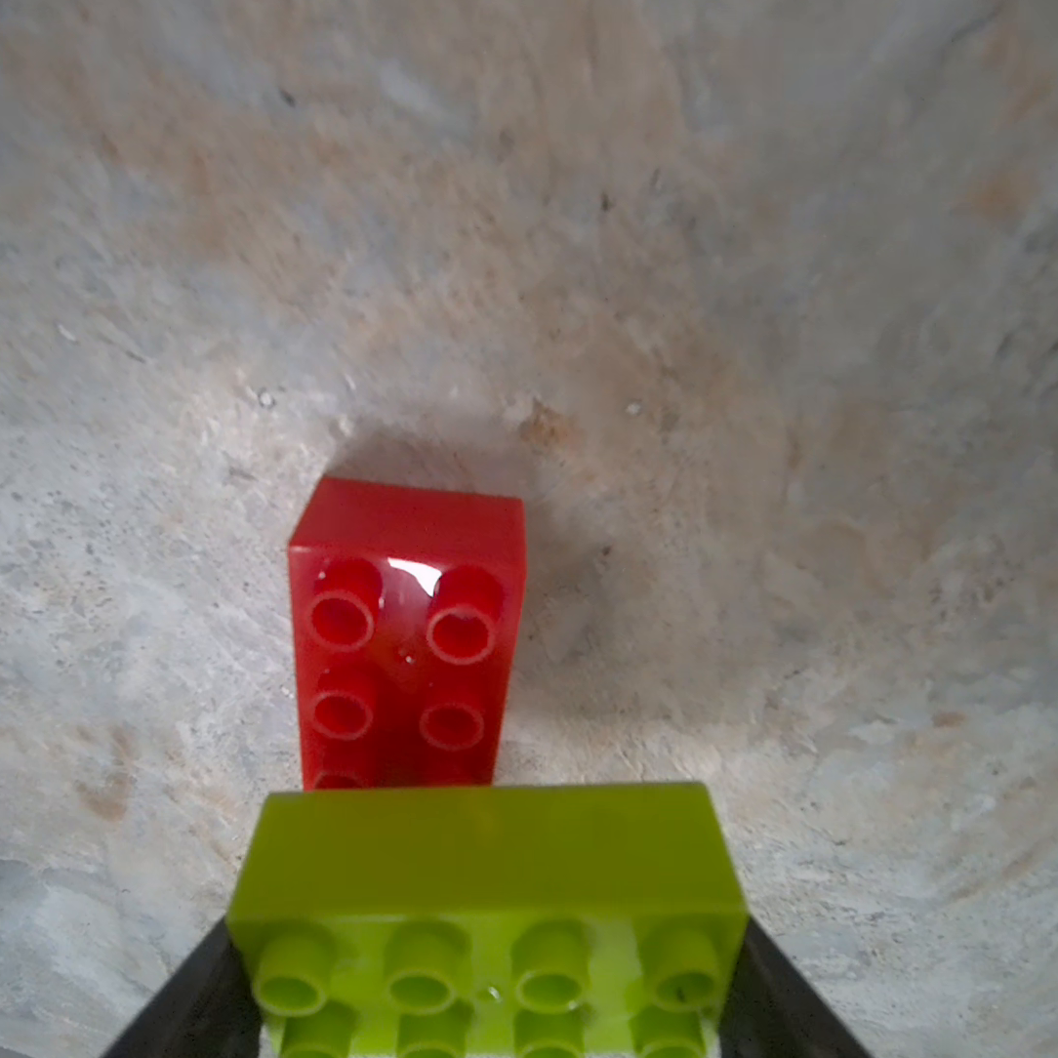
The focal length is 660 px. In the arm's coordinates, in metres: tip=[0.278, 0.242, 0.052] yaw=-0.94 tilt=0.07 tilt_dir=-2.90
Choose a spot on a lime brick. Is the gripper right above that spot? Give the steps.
Lime brick: at (447, 922)
Going straight down, the gripper lands at: (478, 939)
Gap right in the image ≈ -0.003 m
Gap up in the image ≈ 0.017 m
Image right, in the arm's axes = (cos(yaw), sin(yaw)) = (cos(-0.94), sin(-0.94)) = (0.590, -0.808)
Image up, in the arm's axes = (-sin(yaw), cos(yaw)) = (0.808, 0.590)
Move = gap right × image right + gap up × image up = -0.003 × (0.590, -0.808) + 0.017 × (0.808, 0.590) = (0.012, 0.012) m
New position = tip + move = (0.278, 0.242) + (0.012, 0.012) = (0.290, 0.254) m
Distance to move = √(0.012² + 0.012²) = 0.017 m
Lined up (within 0.02 m)? 0.017 < 0.02, so yes
